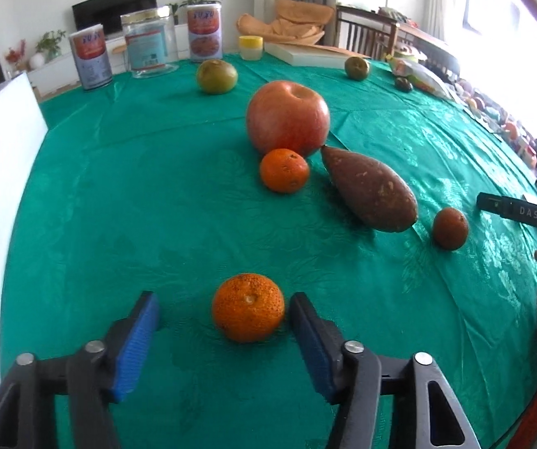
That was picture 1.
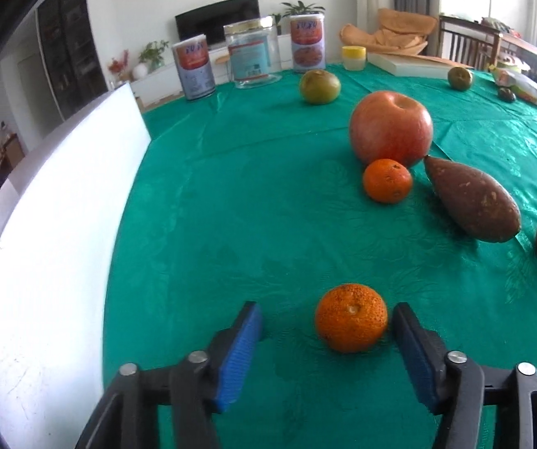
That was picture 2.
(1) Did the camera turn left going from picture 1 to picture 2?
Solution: yes
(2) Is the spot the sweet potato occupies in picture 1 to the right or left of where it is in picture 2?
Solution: left
